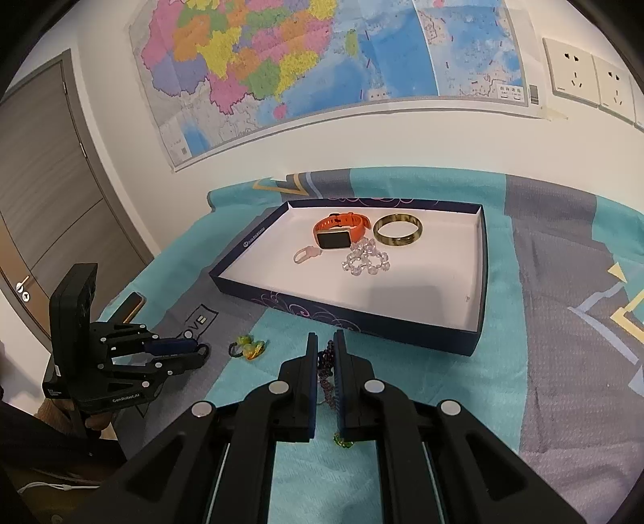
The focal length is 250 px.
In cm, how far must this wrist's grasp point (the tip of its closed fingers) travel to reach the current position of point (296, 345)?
9.2

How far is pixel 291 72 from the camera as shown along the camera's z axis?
0.309 meters

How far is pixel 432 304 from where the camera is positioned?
205 millimetres

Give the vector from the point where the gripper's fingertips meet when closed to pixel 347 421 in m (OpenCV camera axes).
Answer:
(0.006, 0.007, -0.063)

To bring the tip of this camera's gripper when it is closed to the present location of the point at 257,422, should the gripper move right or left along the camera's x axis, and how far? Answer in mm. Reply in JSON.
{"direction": "left", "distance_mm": 20}

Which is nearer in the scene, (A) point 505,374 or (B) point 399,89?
(A) point 505,374

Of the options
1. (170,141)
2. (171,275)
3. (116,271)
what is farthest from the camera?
(116,271)

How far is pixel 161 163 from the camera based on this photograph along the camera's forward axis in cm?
67.1

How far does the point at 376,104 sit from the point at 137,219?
4.710 feet

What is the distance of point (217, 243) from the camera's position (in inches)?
16.81

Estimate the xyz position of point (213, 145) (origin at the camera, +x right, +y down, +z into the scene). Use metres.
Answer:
(-0.274, -0.334, 0.509)

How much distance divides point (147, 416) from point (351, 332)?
0.237 metres

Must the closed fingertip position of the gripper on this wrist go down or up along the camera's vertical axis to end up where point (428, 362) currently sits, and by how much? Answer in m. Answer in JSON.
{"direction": "down", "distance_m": 0.026}

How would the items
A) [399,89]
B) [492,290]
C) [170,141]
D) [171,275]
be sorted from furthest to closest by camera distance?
1. [170,141]
2. [171,275]
3. [399,89]
4. [492,290]

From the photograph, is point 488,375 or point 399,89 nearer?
point 488,375

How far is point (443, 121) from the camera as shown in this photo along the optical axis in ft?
0.883

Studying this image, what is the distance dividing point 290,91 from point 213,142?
0.268 meters

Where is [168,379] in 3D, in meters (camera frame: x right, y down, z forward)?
(-0.171, 0.111, 0.217)

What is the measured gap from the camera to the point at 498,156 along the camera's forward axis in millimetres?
257

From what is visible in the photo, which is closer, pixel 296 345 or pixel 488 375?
pixel 488 375

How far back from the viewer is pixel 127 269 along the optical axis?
3.679ft

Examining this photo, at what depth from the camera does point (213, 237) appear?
1.493ft

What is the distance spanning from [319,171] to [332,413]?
400 mm

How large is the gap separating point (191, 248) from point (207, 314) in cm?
23.5

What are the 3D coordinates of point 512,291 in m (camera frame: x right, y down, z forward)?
(0.178, 0.012, 0.183)

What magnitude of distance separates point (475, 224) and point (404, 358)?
200 mm

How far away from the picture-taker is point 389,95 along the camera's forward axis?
28.0 centimetres
